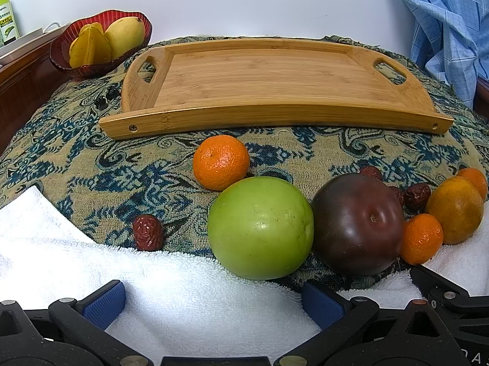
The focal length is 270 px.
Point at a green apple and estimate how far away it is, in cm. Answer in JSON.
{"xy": [259, 226], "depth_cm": 12.9}
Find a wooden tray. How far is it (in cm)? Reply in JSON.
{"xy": [227, 82], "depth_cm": 29.1}
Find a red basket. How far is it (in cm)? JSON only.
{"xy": [60, 46], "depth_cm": 42.1}
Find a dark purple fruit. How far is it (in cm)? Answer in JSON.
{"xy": [358, 218], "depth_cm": 13.4}
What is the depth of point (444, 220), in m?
0.139
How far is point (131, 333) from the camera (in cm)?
13.1
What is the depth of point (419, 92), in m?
0.236
